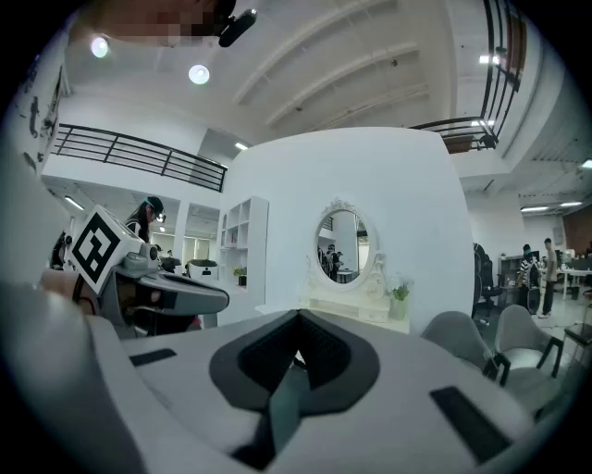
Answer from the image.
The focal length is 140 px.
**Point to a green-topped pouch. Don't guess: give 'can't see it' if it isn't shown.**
can't see it

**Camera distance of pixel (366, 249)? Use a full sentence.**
Pixel (366, 249) has a depth from the camera of 33.8 inches.

